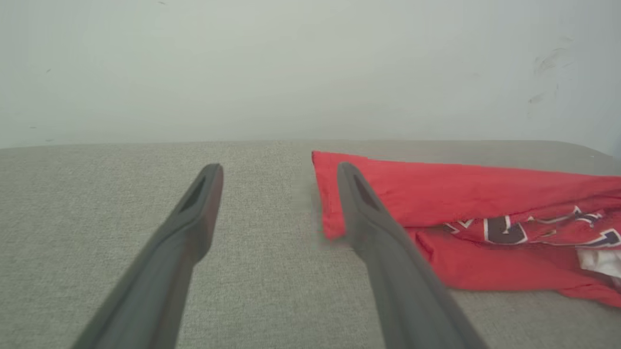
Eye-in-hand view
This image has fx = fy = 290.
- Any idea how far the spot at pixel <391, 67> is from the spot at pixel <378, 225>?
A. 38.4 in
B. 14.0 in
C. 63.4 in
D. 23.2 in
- D
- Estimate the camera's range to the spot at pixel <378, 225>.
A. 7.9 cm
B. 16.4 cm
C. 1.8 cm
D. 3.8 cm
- A
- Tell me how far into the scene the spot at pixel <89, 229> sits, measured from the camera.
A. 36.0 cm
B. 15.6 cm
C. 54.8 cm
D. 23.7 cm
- D
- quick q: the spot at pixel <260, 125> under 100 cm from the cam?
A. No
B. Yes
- B
